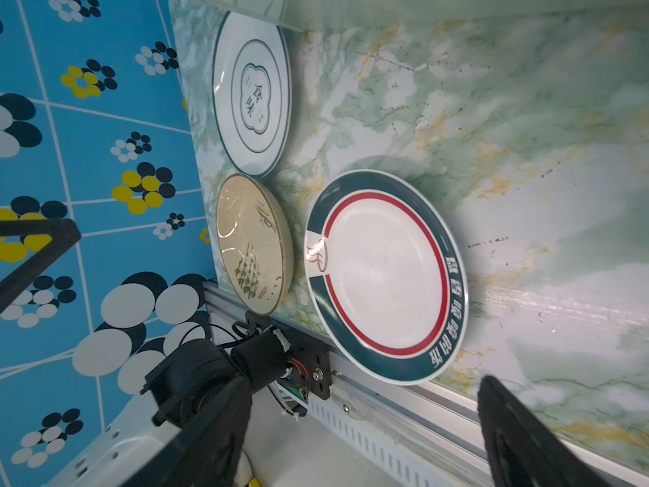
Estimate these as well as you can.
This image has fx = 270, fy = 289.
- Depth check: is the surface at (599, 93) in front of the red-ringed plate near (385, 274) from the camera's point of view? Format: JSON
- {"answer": true}
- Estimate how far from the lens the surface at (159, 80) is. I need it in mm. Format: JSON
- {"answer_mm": 550}
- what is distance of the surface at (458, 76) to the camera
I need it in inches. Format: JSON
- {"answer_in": 6.9}
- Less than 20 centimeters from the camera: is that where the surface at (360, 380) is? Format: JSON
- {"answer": false}
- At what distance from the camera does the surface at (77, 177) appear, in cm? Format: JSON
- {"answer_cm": 49.4}
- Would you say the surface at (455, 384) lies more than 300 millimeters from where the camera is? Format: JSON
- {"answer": false}
